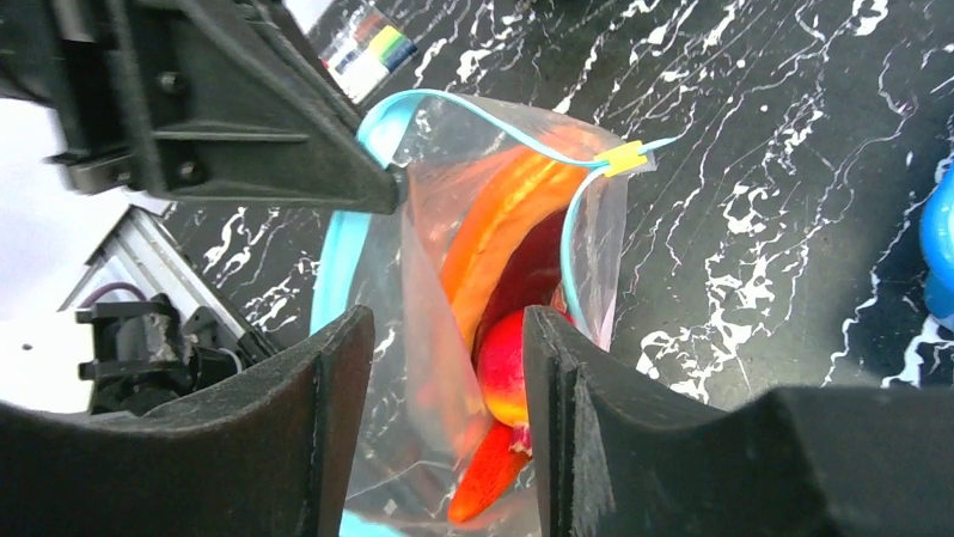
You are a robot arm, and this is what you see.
[request] How far are you from the bag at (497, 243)? Measure from the fingertips.
A: 12.8 cm
B: 44.7 cm
C: 29.4 cm
D: 19.4 cm
[reply] A
